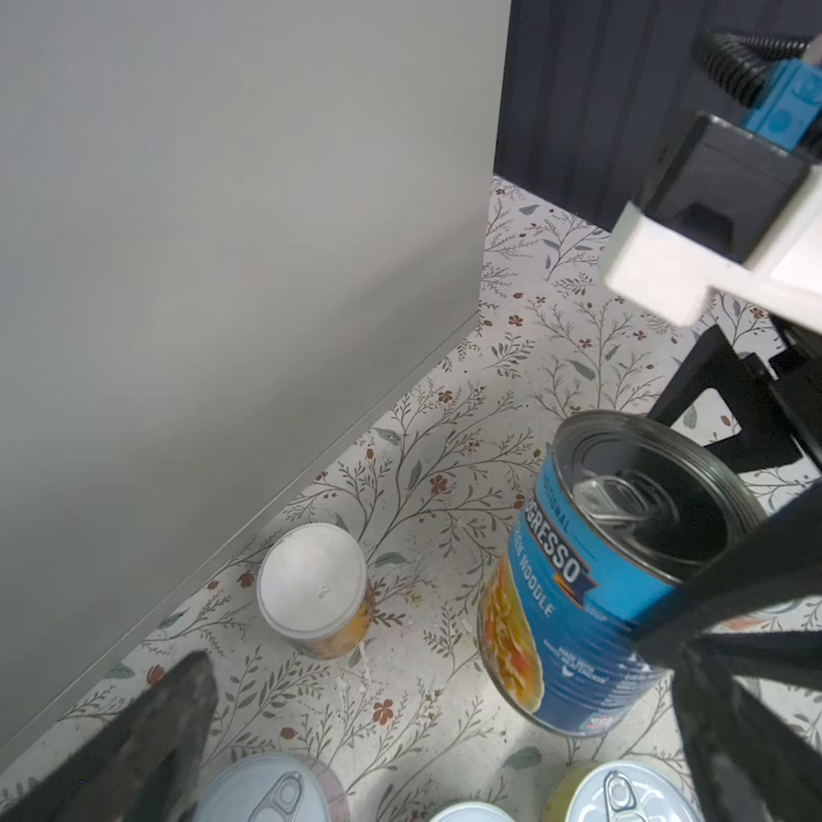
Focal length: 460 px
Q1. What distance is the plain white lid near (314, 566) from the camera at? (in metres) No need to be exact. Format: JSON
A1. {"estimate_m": 0.29}

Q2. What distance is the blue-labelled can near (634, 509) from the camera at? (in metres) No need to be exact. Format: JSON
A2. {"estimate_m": 0.17}

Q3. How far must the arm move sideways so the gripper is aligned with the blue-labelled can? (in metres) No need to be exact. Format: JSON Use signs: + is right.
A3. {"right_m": 0.07}

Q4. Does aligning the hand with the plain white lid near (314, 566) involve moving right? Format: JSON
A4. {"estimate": false}

